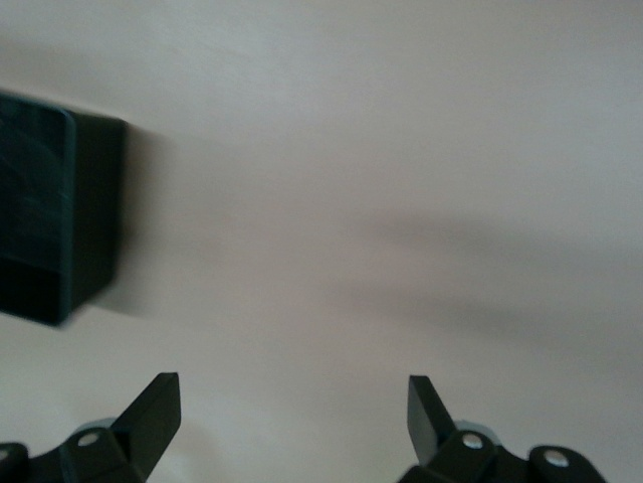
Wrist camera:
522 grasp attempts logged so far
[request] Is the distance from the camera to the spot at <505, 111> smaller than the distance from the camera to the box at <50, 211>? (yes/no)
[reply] Yes
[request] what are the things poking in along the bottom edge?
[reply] Black gripper fingers
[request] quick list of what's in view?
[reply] A dark open box-shaped container and two black gripper fingers, against a plain pale surface.
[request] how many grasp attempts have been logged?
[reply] 522 grasp attempts have been logged so far.
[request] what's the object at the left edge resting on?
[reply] It's on a plain pale surface.
